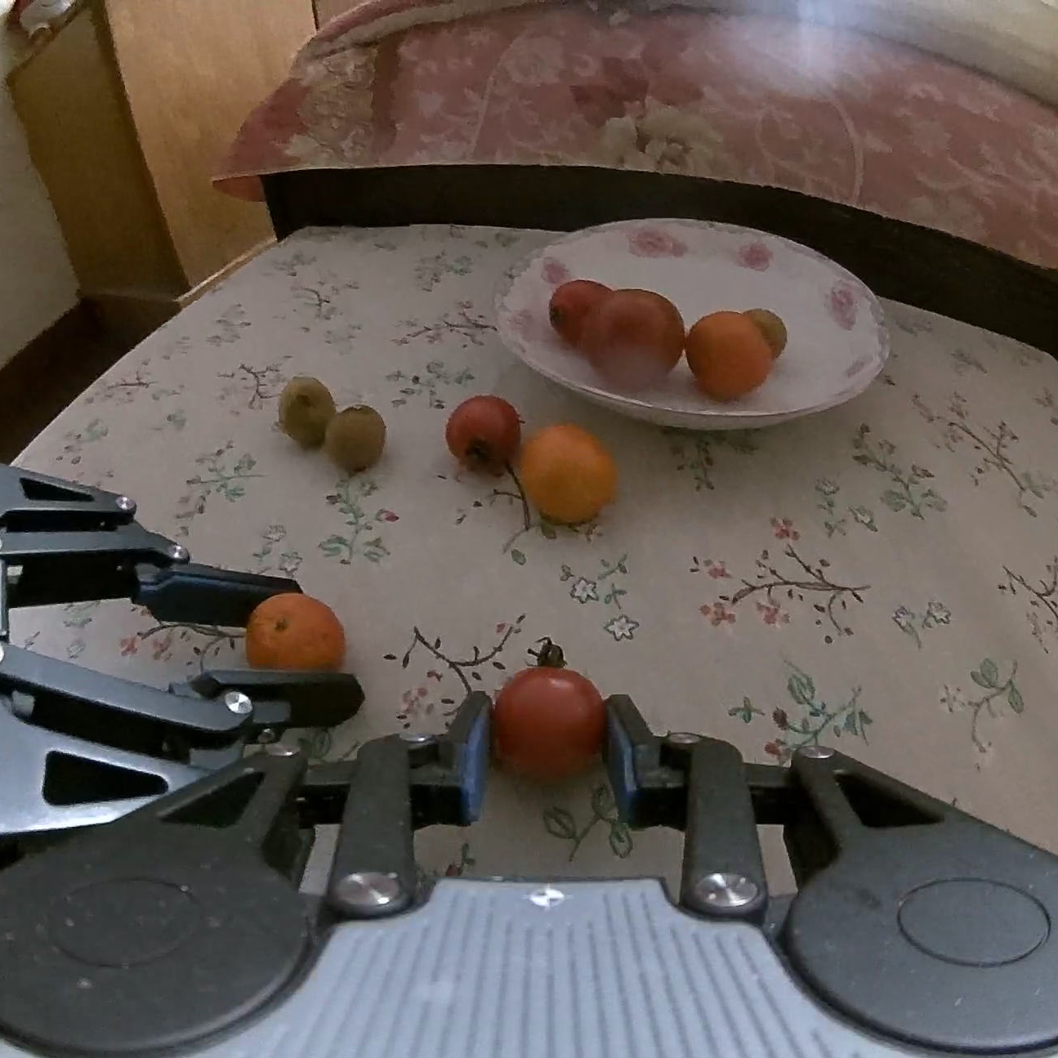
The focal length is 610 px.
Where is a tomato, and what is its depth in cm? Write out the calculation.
Pixel: (549, 720)
Edges: (506, 768), (589, 681)
Apparent size = √((589 − 506)² + (768 − 681)²) = 120 px
Physical size ≈ 2.9 cm
Distance from the camera = focal length × physical size / apparent size = 610 × 2.9 / 120 = 14.7 cm
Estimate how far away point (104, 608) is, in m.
0.207
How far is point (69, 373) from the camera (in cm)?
88.9
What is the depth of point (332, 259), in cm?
38.0
